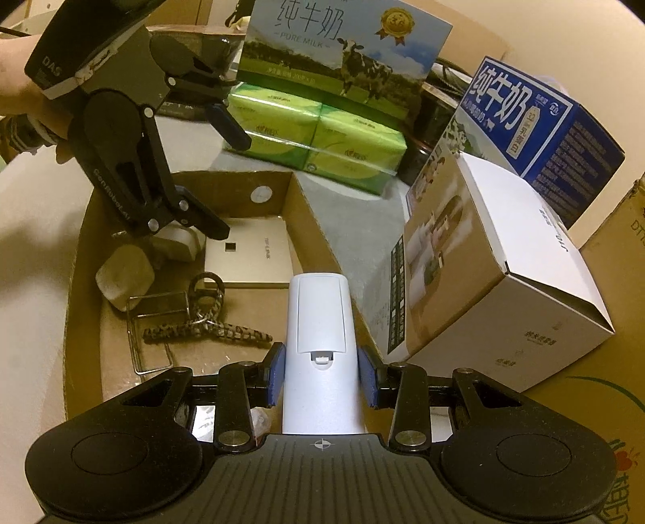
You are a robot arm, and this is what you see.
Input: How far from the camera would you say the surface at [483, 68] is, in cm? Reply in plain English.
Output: The surface at [483, 68] lies at roughly 28.2 centimeters from the camera.
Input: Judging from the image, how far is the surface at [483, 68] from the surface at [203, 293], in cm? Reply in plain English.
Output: The actual distance between the surface at [483, 68] and the surface at [203, 293] is close to 42.8 centimeters.
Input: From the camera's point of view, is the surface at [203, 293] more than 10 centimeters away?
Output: yes
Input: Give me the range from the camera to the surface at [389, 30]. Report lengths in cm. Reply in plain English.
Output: Seen from the camera, the surface at [389, 30] lies at a depth of 29.6 centimeters.
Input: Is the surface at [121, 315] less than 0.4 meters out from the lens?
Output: yes
